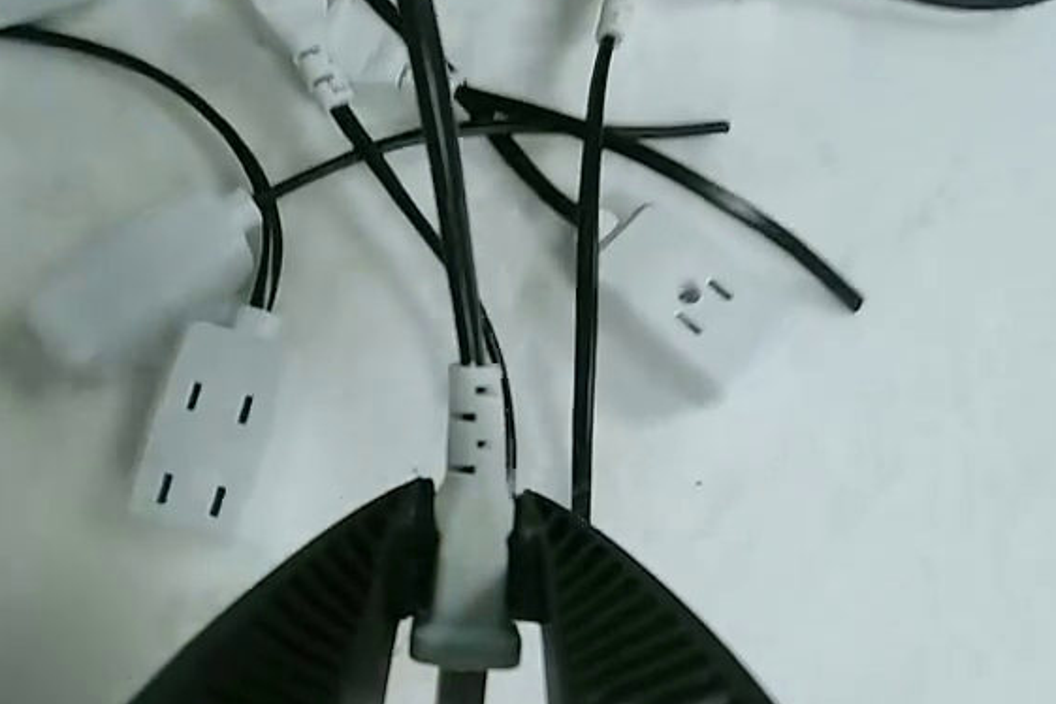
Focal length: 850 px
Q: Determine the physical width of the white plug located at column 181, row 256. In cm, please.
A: 2.4 cm
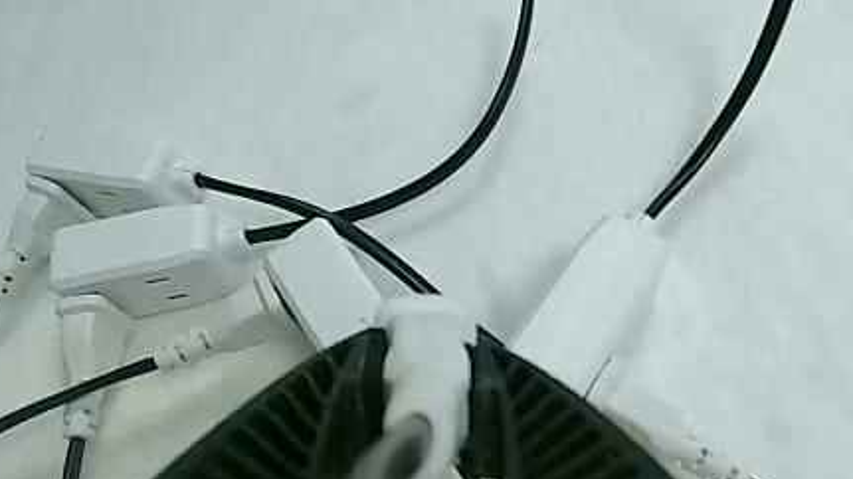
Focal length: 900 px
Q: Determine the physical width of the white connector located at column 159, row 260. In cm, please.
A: 3.0 cm
